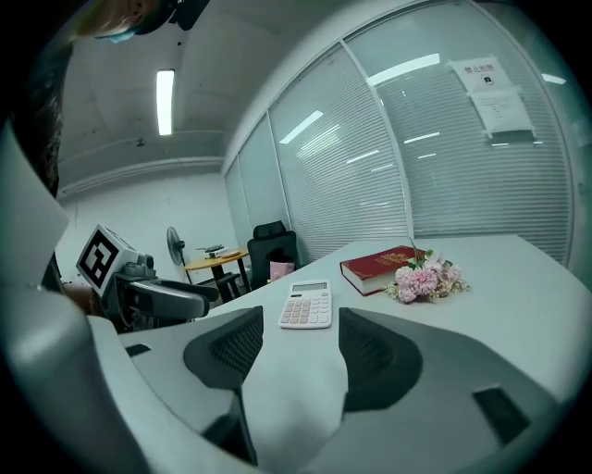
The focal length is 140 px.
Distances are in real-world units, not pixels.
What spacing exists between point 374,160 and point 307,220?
2.620ft

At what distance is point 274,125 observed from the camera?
1.39 m

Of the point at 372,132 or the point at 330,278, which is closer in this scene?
the point at 330,278

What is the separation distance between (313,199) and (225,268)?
2.73 m

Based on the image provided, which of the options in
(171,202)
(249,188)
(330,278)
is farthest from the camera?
(171,202)

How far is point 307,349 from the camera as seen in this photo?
0.722 feet

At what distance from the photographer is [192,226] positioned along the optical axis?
2.89 meters

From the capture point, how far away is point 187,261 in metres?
2.76

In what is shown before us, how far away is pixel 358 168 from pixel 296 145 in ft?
2.34

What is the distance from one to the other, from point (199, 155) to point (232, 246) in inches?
97.70

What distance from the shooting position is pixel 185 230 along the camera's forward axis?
2.79m

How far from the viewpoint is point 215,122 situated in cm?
222.7

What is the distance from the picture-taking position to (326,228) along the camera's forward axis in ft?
4.01

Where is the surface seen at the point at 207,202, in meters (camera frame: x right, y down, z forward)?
(-2.280, -0.936, 3.097)

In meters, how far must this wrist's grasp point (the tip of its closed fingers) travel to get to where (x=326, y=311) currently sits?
0.23

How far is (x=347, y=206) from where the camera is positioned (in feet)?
3.34

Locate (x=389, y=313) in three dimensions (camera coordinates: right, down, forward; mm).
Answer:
(199, 161, 251)

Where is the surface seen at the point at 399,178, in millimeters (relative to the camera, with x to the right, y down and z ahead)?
(609, -371, 698)

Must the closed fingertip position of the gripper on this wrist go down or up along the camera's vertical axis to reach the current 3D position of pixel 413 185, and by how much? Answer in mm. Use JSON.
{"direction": "up", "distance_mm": 367}

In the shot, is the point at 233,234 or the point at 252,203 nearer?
the point at 252,203

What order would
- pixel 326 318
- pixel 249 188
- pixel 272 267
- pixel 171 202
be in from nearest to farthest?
1. pixel 326 318
2. pixel 272 267
3. pixel 249 188
4. pixel 171 202

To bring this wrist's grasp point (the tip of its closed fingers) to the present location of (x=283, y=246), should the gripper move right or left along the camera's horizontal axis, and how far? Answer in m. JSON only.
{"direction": "left", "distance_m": 0.143}

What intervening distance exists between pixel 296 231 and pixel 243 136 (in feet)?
6.32

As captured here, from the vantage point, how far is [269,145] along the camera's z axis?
1544mm

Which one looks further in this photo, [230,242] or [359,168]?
[230,242]

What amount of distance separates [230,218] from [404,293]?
3.76 metres

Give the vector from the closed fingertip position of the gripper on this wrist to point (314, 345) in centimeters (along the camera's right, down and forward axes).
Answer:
(3.8, 14.7, 11.9)
